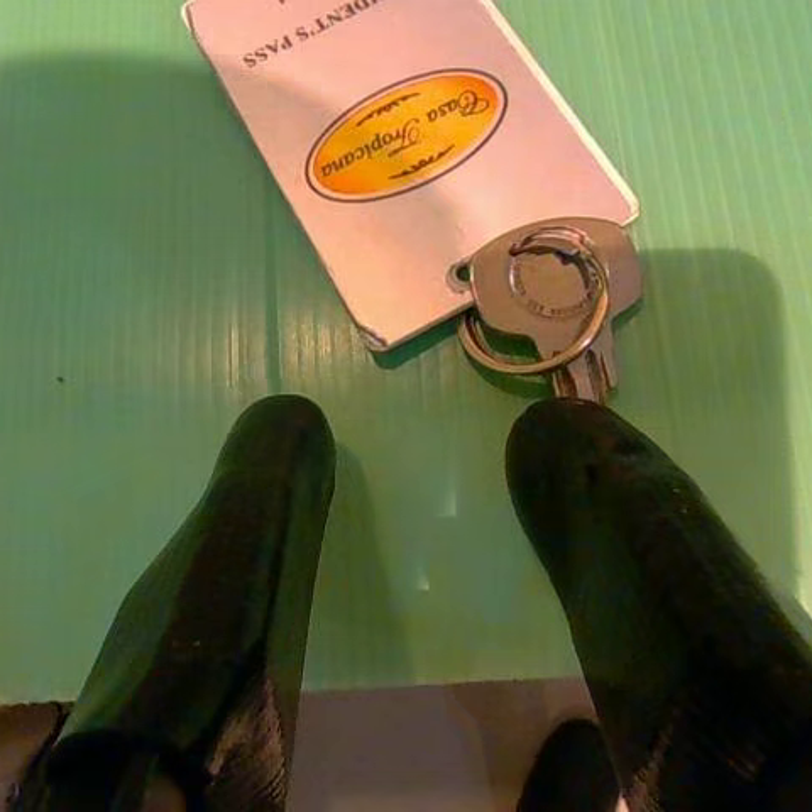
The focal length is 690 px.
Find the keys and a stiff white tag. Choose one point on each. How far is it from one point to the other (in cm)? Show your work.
Keys: pixel (554, 305), depth ≈ 10.5 cm
Stiff white tag: pixel (393, 136), depth ≈ 12.3 cm
Gap across the image ≈ 4.1 cm
Depth gap = 12.3 - 10.5 = 1.8 cm
Distance = sqrt(gap across the image^2 + depth gap^2) = sqrt(4.1^2 + 1.8^2) = 4.5 cm
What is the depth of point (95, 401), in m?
0.123
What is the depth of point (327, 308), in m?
0.122
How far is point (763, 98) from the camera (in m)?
0.121
